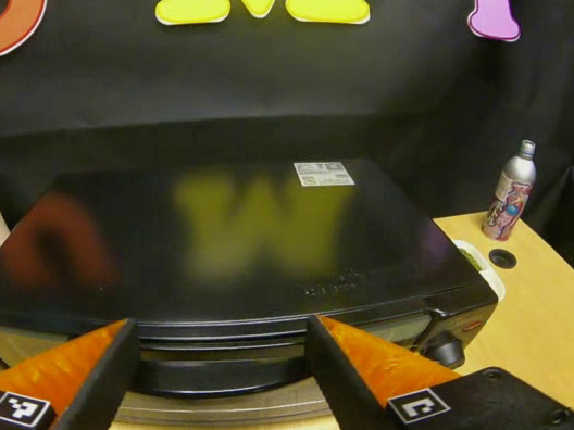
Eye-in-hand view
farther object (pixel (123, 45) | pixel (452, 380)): Pixel (123, 45).
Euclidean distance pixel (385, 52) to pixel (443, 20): 140 mm.
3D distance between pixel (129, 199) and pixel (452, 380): 238 mm.
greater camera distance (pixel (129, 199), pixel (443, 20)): Pixel (443, 20).
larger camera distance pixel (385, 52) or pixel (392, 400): Pixel (385, 52).
